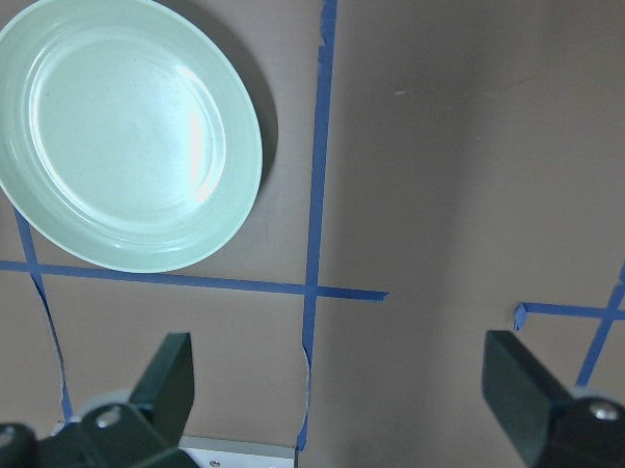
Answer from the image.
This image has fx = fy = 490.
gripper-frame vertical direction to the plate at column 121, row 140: up
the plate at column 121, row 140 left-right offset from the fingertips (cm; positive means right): -14.6
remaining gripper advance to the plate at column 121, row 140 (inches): 8.0
